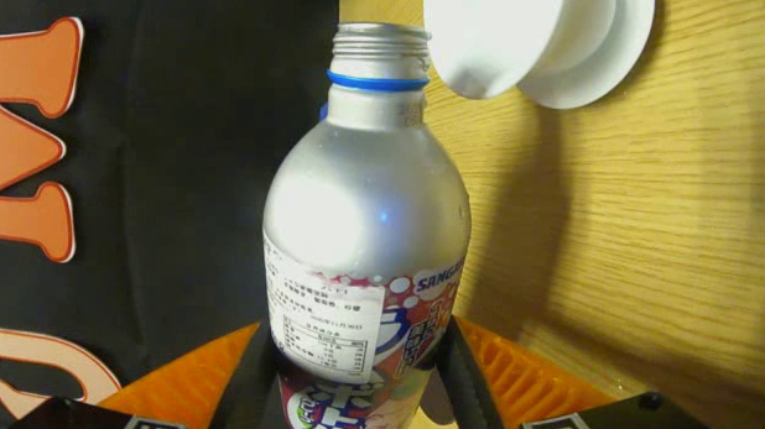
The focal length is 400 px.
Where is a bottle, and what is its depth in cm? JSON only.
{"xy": [368, 202], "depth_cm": 8.8}
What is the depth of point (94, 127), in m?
0.465
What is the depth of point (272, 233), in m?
0.099
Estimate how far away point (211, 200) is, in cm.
52.4
